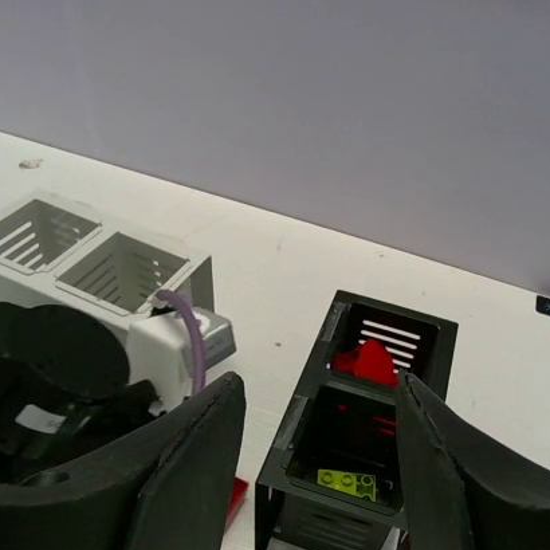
how far ahead of the gripper tips is the black box at pixel 336,427 along its axis
[centimeters]
Answer:
I'd say 11.9 cm.
